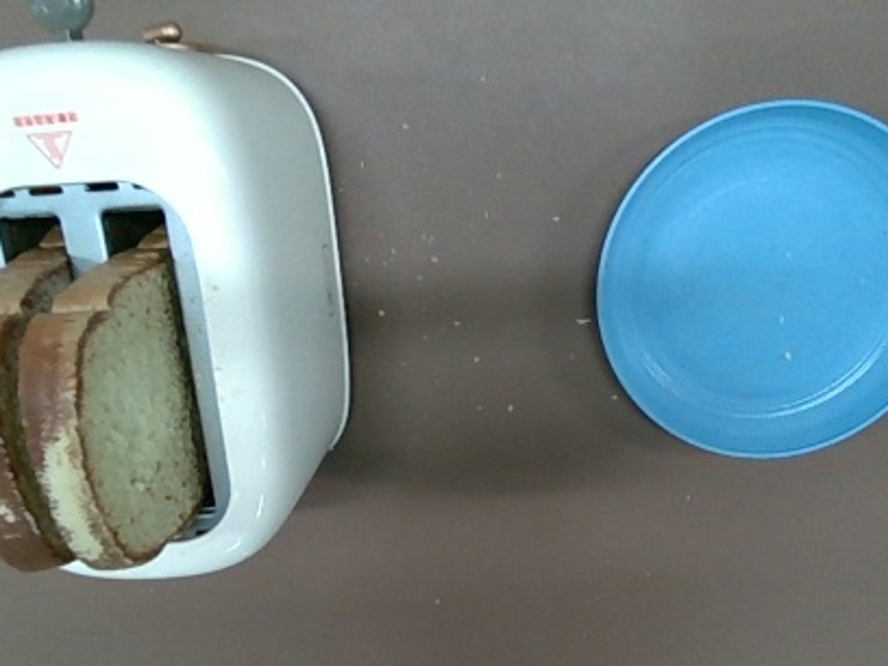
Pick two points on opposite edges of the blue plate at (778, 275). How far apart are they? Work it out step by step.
True size ≈ 19.9 cm
Opposite edges: (779, 101), (779, 458)
Size in pixels = 458 − 101 = 357 px
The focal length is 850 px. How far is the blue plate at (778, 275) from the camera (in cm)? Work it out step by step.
Distance from the camera = focal length × true size / size in pixels = 850 × 19.9 / 357 = 47.4 cm
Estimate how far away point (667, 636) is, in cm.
55.7
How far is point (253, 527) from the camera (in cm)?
35.9
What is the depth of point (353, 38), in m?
0.448
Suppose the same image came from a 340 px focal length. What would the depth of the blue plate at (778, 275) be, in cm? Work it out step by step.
Distance from the camera = focal length × true size / size in pixels = 340 × 19.9 / 357 = 19.0 cm
